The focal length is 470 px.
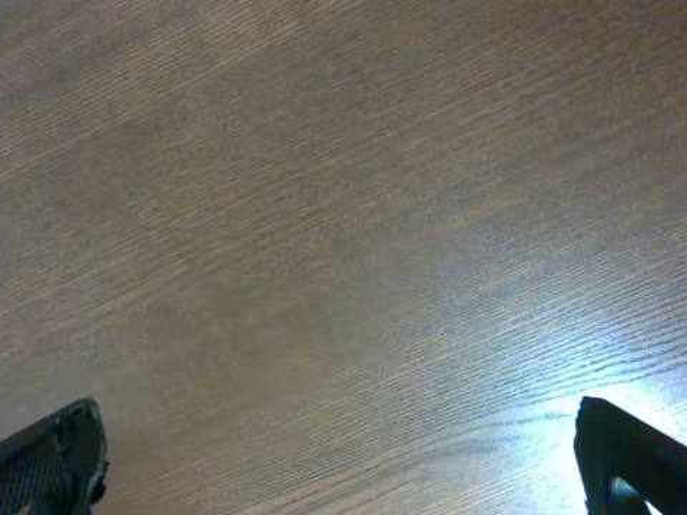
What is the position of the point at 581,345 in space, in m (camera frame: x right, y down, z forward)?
(0.142, 0.053, 0.281)

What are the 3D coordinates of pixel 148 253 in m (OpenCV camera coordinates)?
(-0.116, -0.002, 0.271)

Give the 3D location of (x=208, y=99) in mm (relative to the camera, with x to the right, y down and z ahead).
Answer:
(-78, -91, 265)

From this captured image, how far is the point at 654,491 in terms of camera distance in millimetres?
74

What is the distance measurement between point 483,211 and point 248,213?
13.7 centimetres

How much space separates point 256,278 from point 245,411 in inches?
3.22

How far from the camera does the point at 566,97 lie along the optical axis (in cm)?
26.9

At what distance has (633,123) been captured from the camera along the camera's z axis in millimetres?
271

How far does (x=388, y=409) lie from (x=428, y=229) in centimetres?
11.1

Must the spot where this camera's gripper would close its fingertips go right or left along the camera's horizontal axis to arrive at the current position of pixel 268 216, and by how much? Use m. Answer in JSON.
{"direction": "left", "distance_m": 0.041}

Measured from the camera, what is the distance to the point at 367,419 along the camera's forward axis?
0.926 ft

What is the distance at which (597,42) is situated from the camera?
0.876 ft

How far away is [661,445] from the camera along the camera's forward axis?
74 mm

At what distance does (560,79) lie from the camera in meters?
0.268

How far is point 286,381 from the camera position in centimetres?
27.9

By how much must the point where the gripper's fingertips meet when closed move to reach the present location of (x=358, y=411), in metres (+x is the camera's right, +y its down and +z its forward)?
(0.012, 0.059, 0.187)

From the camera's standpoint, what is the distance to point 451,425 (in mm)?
284

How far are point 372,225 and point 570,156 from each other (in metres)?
0.121

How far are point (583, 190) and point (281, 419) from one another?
0.736ft

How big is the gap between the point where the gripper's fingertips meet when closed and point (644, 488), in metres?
0.055

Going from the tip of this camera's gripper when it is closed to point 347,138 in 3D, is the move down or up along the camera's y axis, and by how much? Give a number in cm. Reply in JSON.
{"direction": "up", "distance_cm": 10.3}

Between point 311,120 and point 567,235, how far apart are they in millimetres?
164
